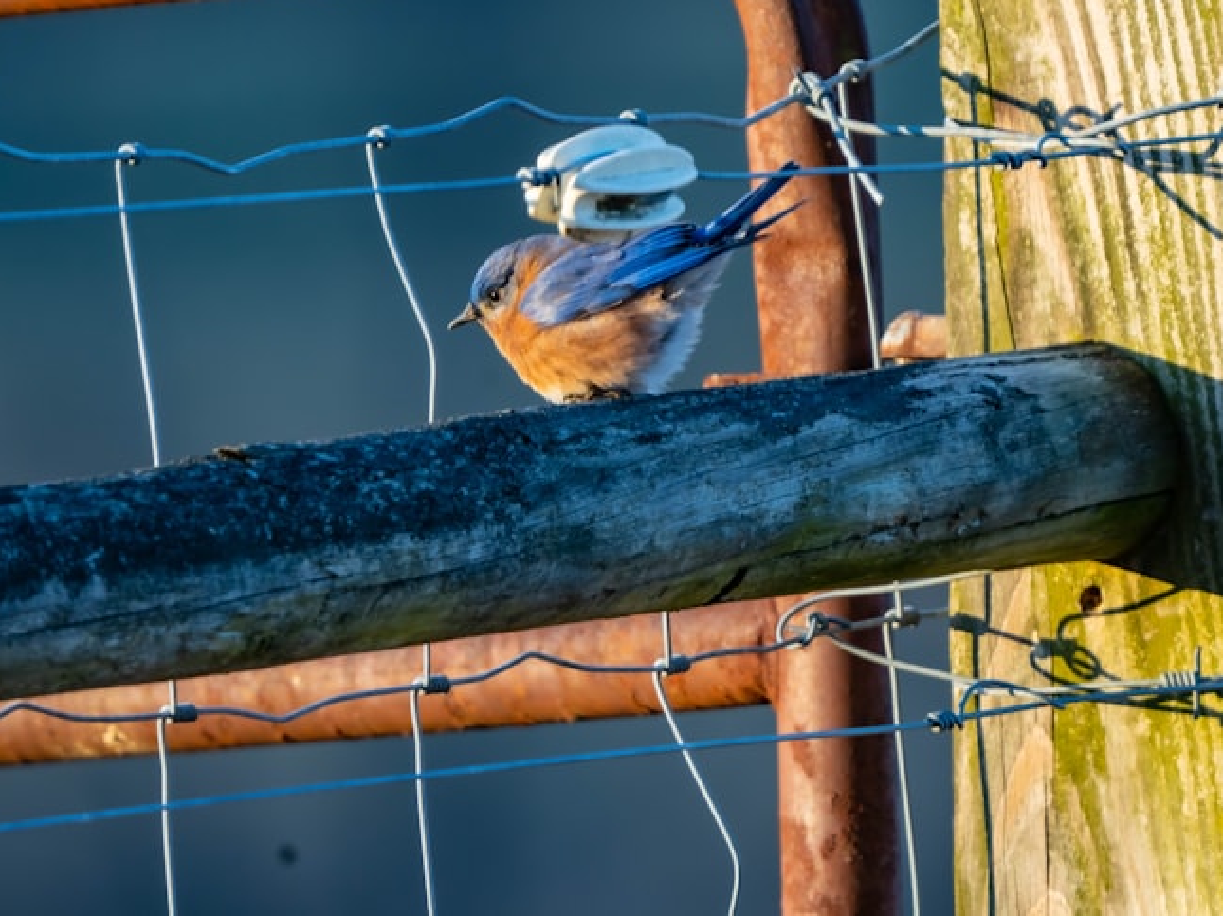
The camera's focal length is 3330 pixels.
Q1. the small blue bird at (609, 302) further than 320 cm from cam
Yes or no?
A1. No

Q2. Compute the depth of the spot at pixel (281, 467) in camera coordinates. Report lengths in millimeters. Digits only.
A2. 950

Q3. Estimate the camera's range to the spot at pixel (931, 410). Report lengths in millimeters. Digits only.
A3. 1040

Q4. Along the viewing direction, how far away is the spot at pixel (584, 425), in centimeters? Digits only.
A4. 99.9

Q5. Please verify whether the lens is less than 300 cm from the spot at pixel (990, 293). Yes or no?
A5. Yes

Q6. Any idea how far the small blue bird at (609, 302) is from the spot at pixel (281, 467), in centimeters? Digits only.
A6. 54.6

